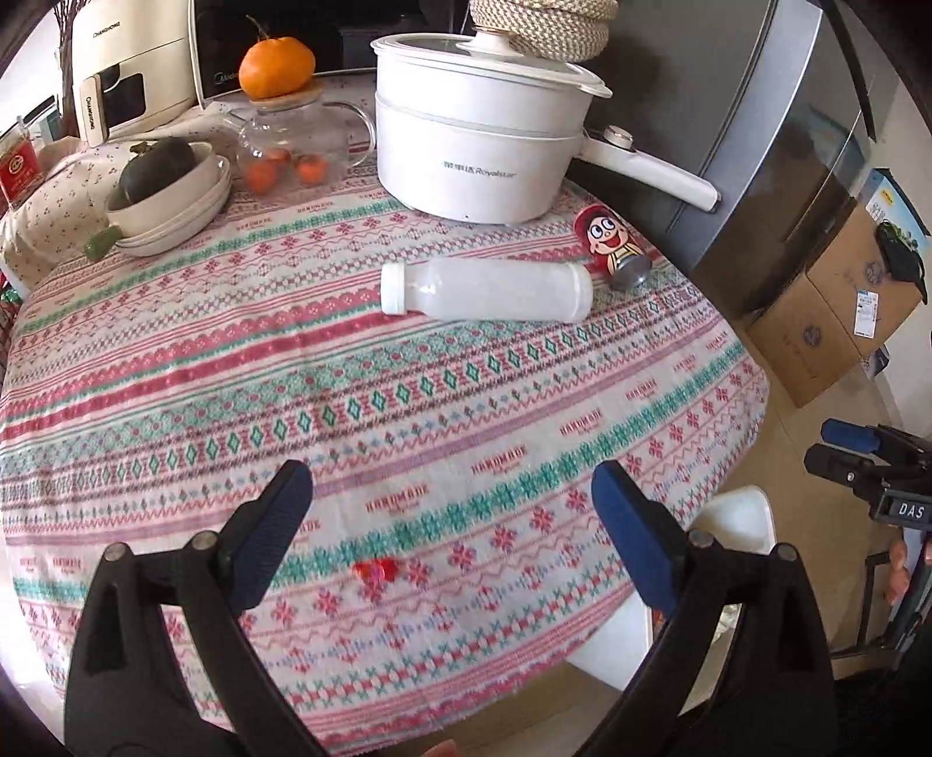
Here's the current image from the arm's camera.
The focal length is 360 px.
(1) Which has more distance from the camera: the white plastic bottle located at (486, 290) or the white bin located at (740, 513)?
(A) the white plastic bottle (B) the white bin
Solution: B
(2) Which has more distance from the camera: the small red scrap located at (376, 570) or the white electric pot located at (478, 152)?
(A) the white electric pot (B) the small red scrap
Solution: A
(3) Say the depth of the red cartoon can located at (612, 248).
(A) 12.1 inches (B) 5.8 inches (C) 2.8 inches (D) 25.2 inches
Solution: A
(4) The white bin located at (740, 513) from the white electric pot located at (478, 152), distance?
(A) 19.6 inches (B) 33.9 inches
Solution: A
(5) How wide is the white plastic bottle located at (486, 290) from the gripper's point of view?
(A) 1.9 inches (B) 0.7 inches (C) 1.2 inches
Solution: A
